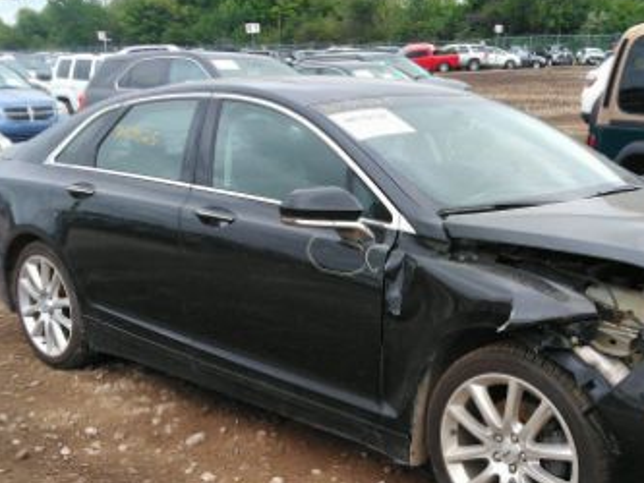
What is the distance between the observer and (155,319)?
15.0 feet

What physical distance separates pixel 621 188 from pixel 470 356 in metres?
1.35

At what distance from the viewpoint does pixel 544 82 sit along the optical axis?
38.4 m

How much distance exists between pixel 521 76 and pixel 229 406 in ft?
139

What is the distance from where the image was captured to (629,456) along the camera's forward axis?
2886mm

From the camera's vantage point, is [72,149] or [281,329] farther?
[72,149]

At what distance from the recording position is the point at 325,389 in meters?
3.79

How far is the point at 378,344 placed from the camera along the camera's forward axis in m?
3.54

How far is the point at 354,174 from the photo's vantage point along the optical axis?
371 cm

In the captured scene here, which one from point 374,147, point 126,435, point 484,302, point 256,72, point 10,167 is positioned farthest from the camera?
point 256,72

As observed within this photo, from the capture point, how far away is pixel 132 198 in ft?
15.2

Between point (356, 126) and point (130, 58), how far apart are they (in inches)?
370

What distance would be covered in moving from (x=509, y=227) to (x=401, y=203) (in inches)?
17.1

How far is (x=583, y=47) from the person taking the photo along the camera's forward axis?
63346 millimetres

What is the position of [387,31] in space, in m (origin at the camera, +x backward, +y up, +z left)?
(-75.58, 16.68, -5.34)

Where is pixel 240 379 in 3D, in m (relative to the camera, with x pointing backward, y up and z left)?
(-4.15, -0.62, 0.36)

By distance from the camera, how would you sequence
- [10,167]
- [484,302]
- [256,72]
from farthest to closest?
1. [256,72]
2. [10,167]
3. [484,302]

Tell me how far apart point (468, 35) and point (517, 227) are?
77709 millimetres

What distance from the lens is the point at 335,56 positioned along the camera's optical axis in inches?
835

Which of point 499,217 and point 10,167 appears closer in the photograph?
point 499,217

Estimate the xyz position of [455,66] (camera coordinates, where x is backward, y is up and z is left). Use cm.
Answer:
(-5035, 936, -721)

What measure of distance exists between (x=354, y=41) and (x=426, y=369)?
73692mm

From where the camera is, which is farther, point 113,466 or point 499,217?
point 113,466
